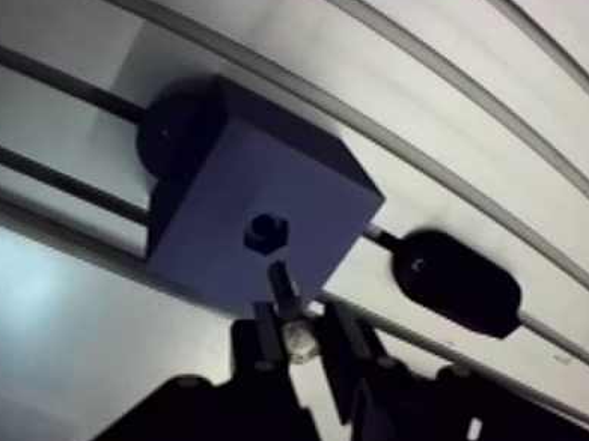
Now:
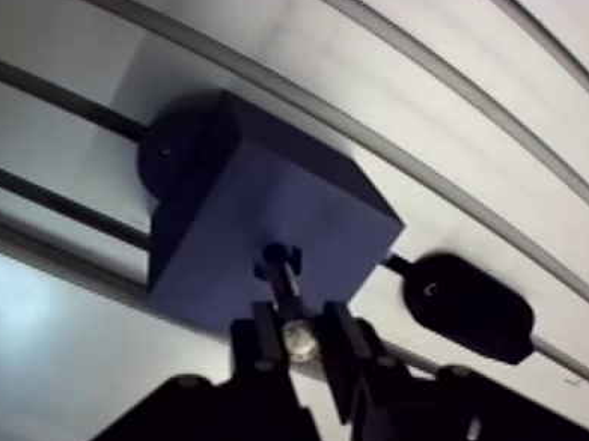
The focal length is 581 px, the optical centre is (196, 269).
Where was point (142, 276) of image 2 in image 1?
[140, 249]
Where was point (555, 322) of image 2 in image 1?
[542, 299]
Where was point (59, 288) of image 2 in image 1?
[64, 261]
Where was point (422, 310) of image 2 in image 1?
[410, 285]
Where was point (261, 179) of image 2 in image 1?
[248, 155]
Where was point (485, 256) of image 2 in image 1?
[472, 233]
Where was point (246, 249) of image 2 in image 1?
[237, 223]
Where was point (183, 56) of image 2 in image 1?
[178, 43]
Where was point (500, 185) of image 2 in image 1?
[485, 165]
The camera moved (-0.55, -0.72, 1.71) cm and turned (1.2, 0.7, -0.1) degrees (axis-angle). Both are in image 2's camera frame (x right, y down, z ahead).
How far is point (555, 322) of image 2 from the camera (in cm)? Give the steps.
Match in image 1: (542, 299)
Lens distortion: too large to triangulate
Depth ≈ 33.6 cm
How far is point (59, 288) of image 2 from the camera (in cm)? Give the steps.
Match in image 1: (64, 261)
Lens distortion: small
Corrected for the turn = (64, 261) rotated by (-1.2, -0.7, 0.1) degrees = (57, 273)
Parallax in y = 273 − 288 = -15 px
Pixels from centre = 273 − 269 = 4 px
Depth = (focal length × move down − pixels from centre × move ahead) ÷ parallax = (581 × (-0.72) − 4 × 1.71) ÷ (-15) = (-418.32 − 6.84) ÷ (-15) = -425.16 ÷ (-15) = 28.3 cm
